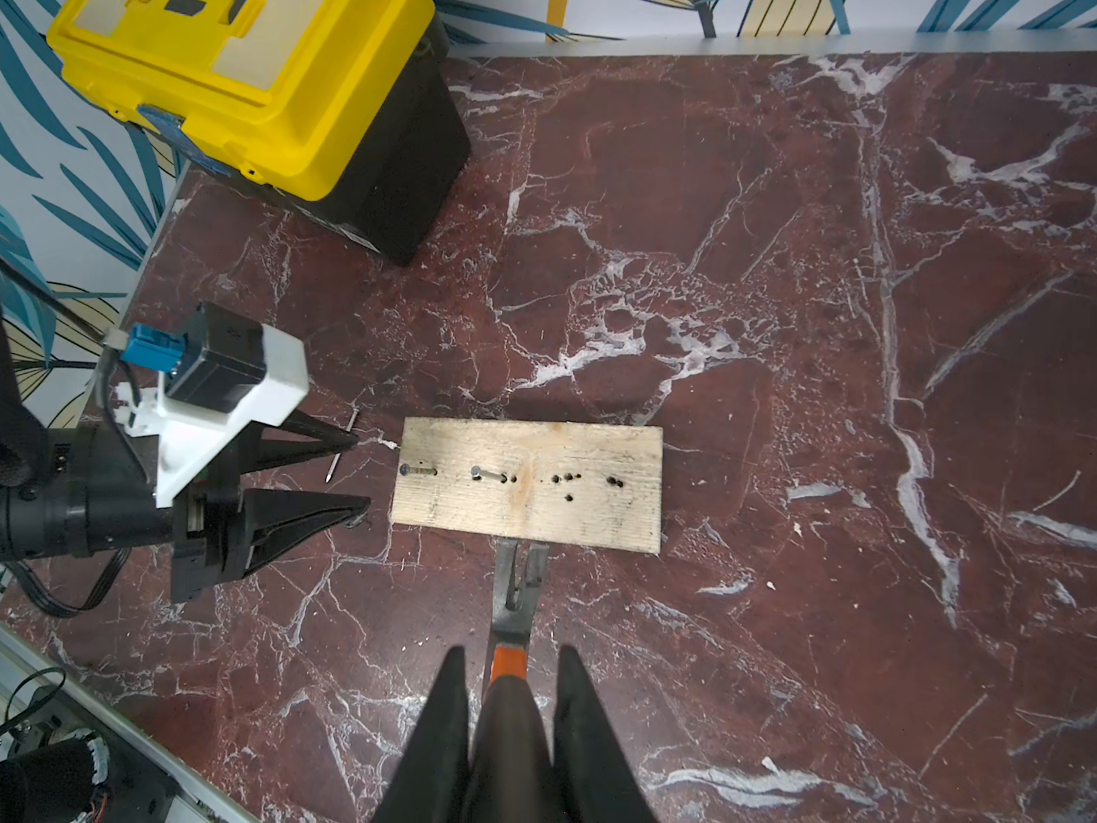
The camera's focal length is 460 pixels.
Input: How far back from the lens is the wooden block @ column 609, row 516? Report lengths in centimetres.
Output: approximately 31.5 cm
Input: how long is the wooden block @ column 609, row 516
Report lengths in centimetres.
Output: approximately 19.7 cm
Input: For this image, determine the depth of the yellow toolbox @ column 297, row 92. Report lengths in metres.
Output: approximately 0.300 m
